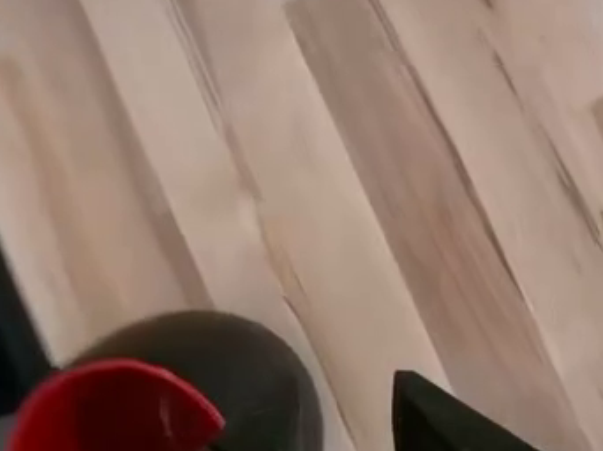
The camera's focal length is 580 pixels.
<question>Do I correct left or right to get aligned with the dark red mug located at column 103, row 437?</question>
<answer>left</answer>
<question>tcp to the dark red mug located at column 103, row 437 along the approach axis, how far</question>
<answer>about 4.2 inches</answer>
<question>How far up or down in the gripper frame must the TCP shift to be aligned with the dark red mug located at column 103, row 437?</question>
<answer>down 3.2 inches</answer>
